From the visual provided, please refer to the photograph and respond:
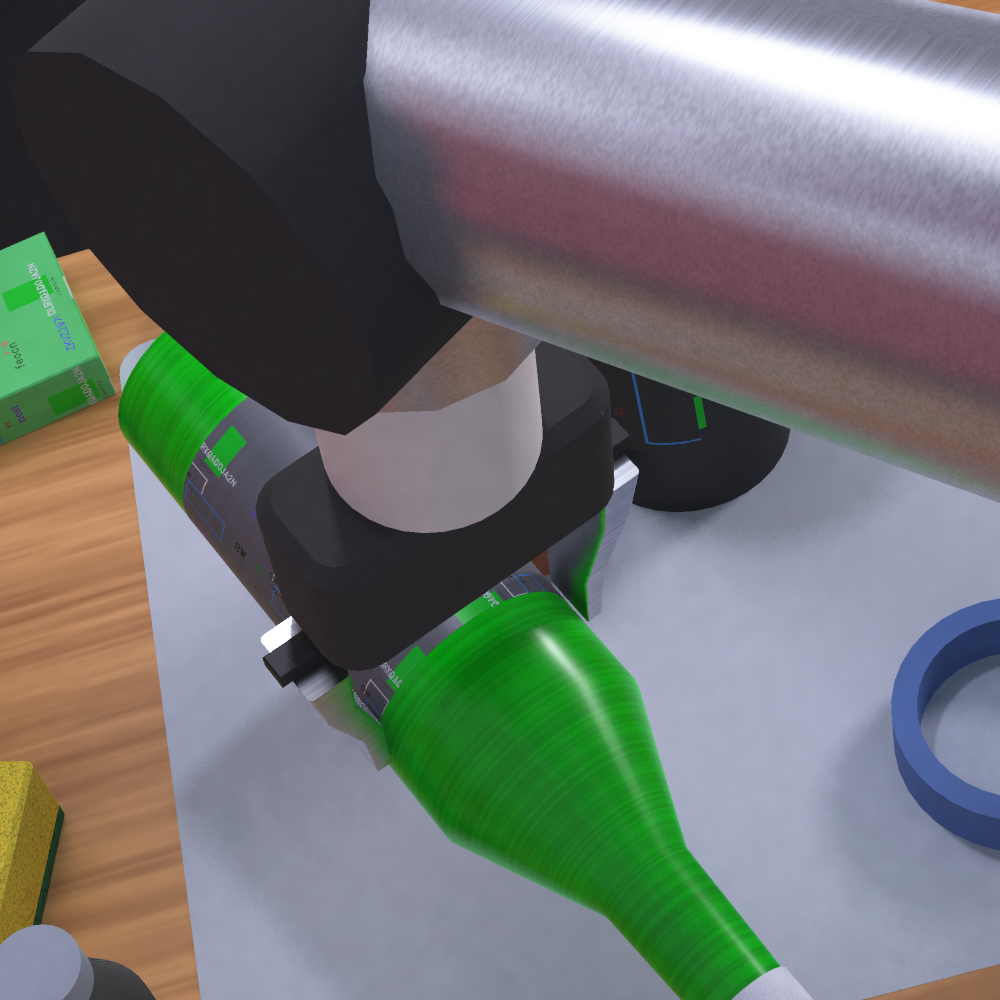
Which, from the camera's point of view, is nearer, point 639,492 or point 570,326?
point 570,326

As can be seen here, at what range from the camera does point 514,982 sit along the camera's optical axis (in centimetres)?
87.2

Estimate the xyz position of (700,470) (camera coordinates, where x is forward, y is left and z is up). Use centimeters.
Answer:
(96.0, -8.0, 1.2)

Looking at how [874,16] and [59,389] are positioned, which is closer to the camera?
[874,16]

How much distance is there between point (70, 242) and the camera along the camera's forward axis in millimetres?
2181

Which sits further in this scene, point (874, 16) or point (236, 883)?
point (236, 883)

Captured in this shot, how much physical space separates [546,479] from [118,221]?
17.5 centimetres

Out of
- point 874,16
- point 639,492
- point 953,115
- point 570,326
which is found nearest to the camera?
point 953,115

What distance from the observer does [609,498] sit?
68.1 cm

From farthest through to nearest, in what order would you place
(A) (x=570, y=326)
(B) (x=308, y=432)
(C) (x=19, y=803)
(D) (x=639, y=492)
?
1. (D) (x=639, y=492)
2. (C) (x=19, y=803)
3. (B) (x=308, y=432)
4. (A) (x=570, y=326)

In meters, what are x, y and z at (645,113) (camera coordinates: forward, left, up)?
(0.408, -0.025, 0.066)

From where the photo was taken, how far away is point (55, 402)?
106.2cm

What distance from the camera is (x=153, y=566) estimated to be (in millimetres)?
1013

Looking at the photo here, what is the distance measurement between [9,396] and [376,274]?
0.62m

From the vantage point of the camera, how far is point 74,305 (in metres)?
1.07

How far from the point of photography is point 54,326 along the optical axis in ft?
3.50

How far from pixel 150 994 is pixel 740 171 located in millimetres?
464

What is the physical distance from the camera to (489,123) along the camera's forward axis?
431 mm

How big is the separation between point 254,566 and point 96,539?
275 mm

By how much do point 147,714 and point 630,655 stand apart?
0.20 metres

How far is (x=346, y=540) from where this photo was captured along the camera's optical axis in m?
0.62

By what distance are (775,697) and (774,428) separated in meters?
0.12

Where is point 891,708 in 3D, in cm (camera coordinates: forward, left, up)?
(88.4, -14.4, -7.7)
